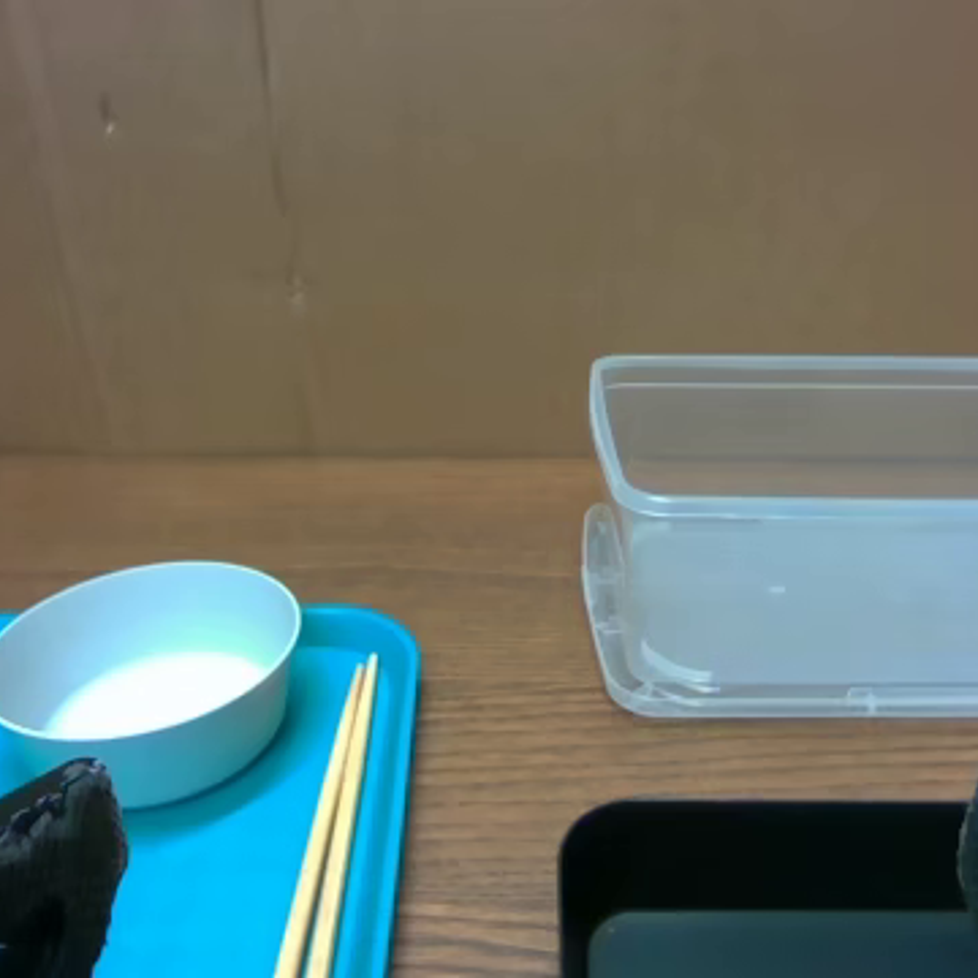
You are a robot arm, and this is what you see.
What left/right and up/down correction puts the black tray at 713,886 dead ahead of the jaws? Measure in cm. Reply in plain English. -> 5.6 cm to the right and 16.8 cm down to line up with the black tray.
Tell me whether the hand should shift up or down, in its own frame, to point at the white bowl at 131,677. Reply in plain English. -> In the gripper's frame, pointing straight at the white bowl at 131,677 requires the gripper to move down.
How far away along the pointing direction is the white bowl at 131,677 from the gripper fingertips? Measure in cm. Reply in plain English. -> 24.9 cm in the pointing direction.
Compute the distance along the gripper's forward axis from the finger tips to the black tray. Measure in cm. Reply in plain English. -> Roughly 13.6 cm ahead of the tips.
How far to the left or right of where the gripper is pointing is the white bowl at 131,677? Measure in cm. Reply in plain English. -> It's 18.4 cm to the left.
